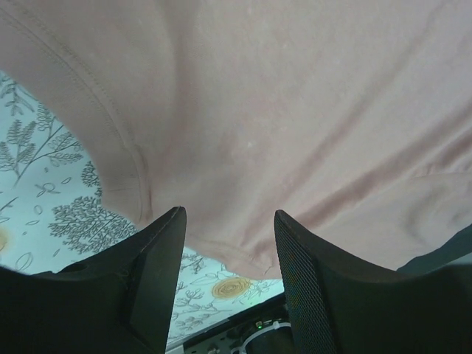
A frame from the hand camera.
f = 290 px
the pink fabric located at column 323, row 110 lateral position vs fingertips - Right: 5.9 centimetres.
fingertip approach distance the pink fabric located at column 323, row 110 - 6.7 centimetres.
